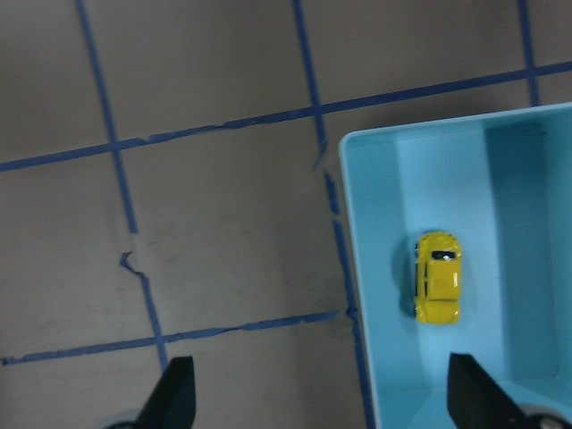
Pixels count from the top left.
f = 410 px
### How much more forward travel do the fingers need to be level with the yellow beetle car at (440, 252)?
approximately 28.3 cm

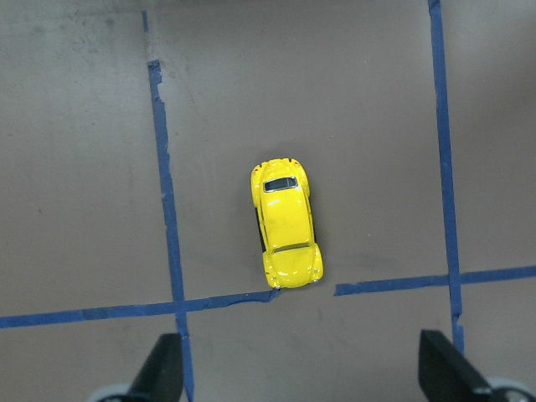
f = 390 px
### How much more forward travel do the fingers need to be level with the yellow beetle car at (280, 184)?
approximately 15.0 cm

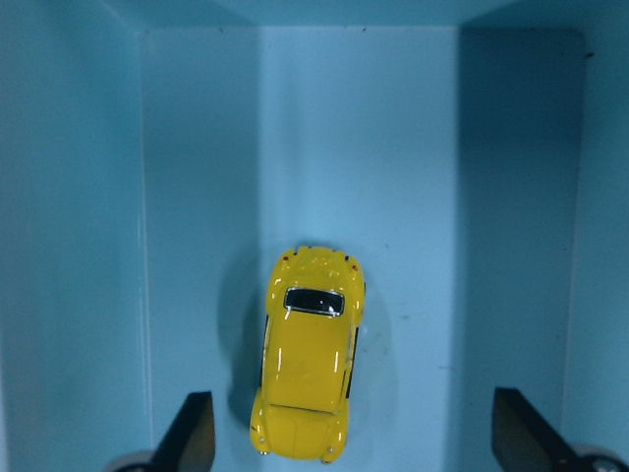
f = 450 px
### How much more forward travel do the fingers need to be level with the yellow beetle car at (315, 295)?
approximately 4.6 cm

